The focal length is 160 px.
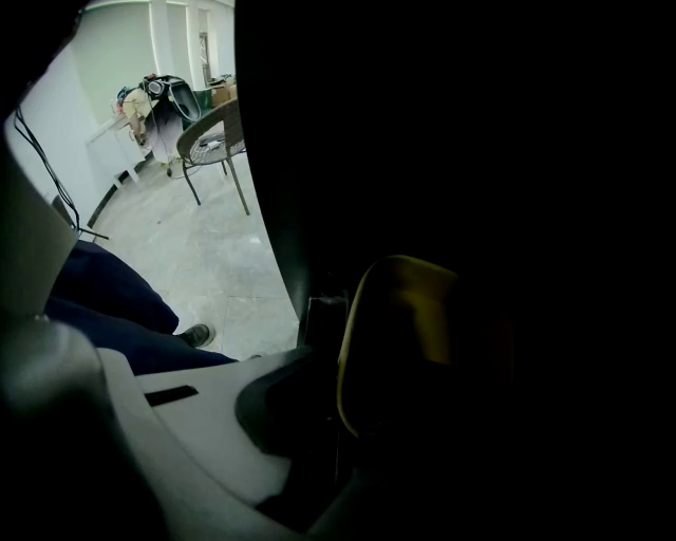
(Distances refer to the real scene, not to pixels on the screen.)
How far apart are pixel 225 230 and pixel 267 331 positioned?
2.166ft

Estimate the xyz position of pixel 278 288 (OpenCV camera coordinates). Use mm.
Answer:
(-323, 107, 799)

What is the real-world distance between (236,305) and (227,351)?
0.229 m

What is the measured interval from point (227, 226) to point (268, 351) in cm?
77.6

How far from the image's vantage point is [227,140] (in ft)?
1.859

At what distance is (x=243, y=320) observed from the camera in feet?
2.301

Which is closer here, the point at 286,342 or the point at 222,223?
the point at 286,342

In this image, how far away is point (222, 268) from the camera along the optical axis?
76.3 cm

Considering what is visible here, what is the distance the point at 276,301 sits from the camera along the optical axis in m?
0.773

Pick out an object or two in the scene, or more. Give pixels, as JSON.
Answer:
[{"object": "container", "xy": [407, 316]}]

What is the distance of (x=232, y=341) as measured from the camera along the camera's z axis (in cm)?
65.2

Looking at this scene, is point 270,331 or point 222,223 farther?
point 222,223

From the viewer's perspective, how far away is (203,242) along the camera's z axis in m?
0.788

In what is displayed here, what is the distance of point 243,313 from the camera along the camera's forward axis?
0.714 metres

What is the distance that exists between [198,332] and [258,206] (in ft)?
2.718

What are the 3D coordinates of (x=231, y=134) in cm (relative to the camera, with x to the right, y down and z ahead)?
(-54.9, -67.8, 57.4)

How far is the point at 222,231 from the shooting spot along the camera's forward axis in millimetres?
843
